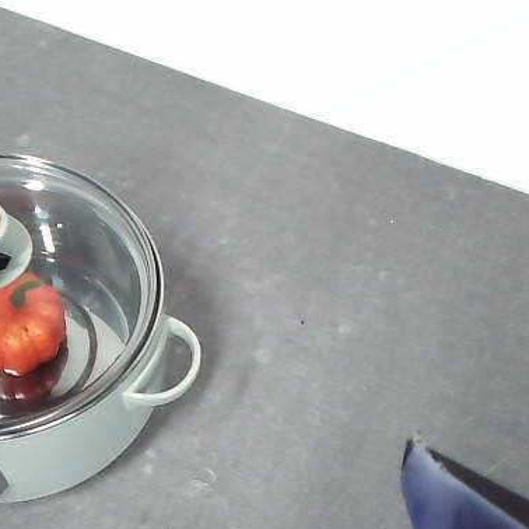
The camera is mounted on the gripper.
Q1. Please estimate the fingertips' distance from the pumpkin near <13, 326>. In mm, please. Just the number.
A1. 346

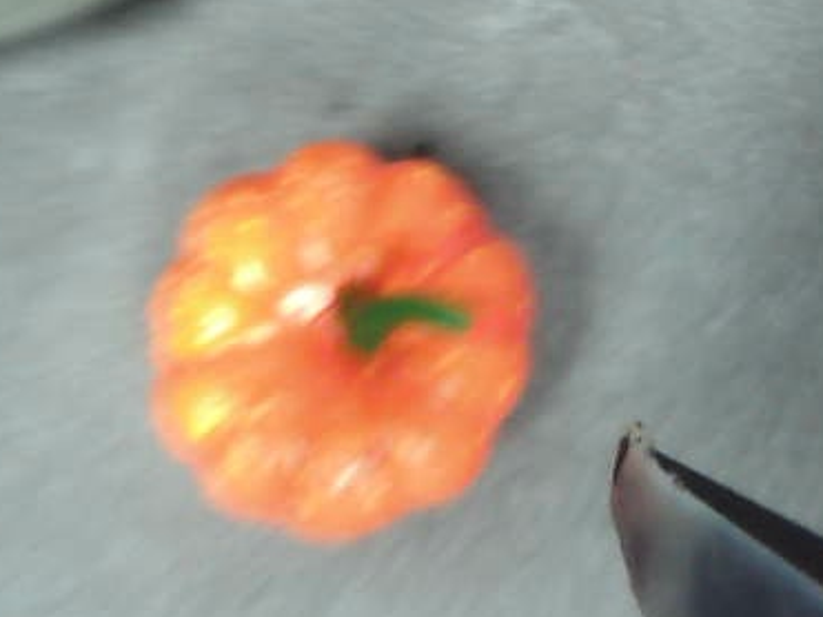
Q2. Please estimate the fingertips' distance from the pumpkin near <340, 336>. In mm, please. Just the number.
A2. 64

